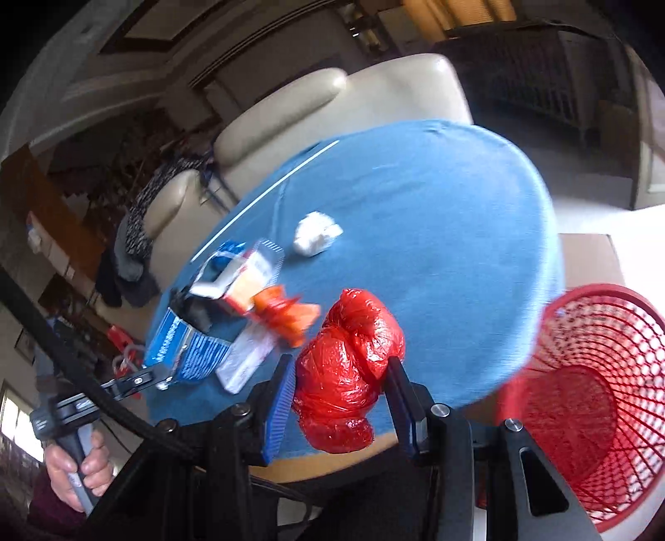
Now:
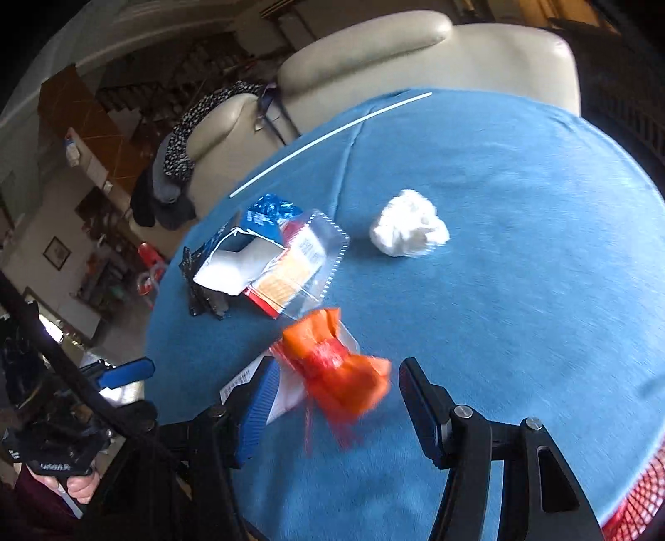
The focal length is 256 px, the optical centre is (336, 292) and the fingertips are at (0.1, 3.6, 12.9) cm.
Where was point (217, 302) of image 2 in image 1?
[203, 321]
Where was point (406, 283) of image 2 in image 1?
[322, 266]
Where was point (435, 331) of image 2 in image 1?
[343, 284]
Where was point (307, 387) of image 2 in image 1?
[272, 327]
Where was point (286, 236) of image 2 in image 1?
[244, 259]
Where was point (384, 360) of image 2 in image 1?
[314, 303]
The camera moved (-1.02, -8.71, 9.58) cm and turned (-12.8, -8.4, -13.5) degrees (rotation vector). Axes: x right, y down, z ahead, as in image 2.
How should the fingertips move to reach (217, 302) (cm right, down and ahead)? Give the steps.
Same point in image 1: (203, 321)
Lens distortion: significant, but it mostly cancels in the depth
With the camera's turn undone = (203, 321) rotated by (12.8, 8.4, 13.5) degrees = (250, 238)
Disparity in y = 238 − 302 = -64 px
Pixels from centre = 238 − 292 = -54 px
Depth = (focal length × move down − pixels from centre × move ahead) ÷ disparity = (256 × (-8.71) − (-54) × 9.58) ÷ (-64) = (-2229.76 − (-517.32)) ÷ (-64) = -1712.44 ÷ (-64) = 26.8 cm
Right of the camera ≈ -13.5 cm
Down from the camera ≈ 1.0 cm
Offset = (right, down, depth) − fingertips = (-13.5, 1.0, 26.8) − (0.1, 3.6, 12.9) = (-13.6, -2.6, 13.9) cm
Would the fingertips close on that exact spot? no
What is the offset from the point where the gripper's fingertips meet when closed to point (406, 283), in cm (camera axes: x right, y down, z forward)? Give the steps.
Same point in image 1: (322, 266)
Lens distortion: small
With the camera's turn undone = (322, 266) rotated by (12.8, 8.4, 13.5) degrees = (374, 208)
Disparity in y = 208 − 283 = -75 px
Pixels from centre = 208 − 292 = -84 px
Depth = (focal length × move down − pixels from centre × move ahead) ÷ disparity = (256 × (-8.71) − (-84) × 9.58) ÷ (-75) = (-2229.76 − (-804.72)) ÷ (-75) = -1425.04 ÷ (-75) = 19.0 cm
Right of the camera = (x − centre x) × depth ÷ focal length = (406 − 336) × 19.0 ÷ 256 = 5.2 cm
Down from the camera = (y − centre y) × depth ÷ focal length = (283 − 292) × 19.0 ÷ 256 = -0.7 cm
Offset = (right, down, depth) − fingertips = (5.2, -0.7, 19.0) − (0.1, 3.6, 12.9) = (5.1, -4.3, 6.1) cm
Would the fingertips close on that exact spot? no
